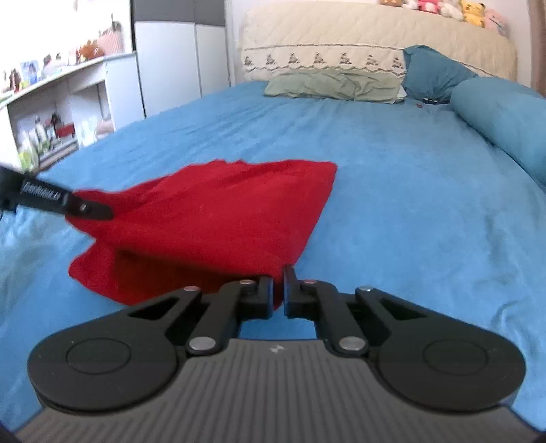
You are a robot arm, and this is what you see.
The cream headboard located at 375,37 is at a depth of 108 cm.
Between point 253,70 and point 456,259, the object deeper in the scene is point 253,70.
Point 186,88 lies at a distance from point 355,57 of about 96 cm.
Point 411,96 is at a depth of 104 cm.
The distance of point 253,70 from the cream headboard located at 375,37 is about 78 cm.
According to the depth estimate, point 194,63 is 123 cm from the camera.
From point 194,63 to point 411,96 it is 120 cm.
